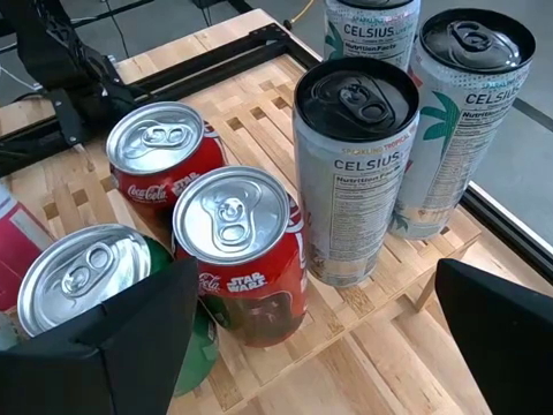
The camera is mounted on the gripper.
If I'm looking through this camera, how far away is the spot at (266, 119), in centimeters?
Looks like 38.9 centimeters.
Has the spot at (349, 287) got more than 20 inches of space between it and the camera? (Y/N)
N
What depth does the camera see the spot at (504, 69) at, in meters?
Roughly 0.170 meters from the viewpoint.
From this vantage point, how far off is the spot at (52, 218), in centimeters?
The depth is 43.6 centimeters.
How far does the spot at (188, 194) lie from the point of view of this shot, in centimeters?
Close to 18.2 centimeters.
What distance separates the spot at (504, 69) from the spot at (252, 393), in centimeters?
Close to 23.4 centimeters.
